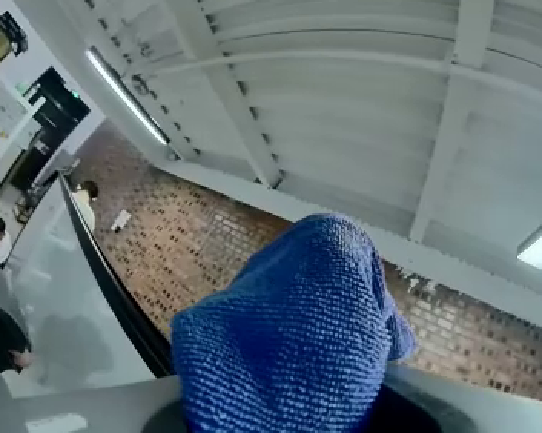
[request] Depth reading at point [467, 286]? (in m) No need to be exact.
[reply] 1.2 m.
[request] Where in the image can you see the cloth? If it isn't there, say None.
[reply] [284, 353]
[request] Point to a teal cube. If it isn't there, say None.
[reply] None
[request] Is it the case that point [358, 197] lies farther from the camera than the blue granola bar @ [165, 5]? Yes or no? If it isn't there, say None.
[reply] None
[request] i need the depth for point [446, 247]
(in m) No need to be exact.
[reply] 1.4 m.
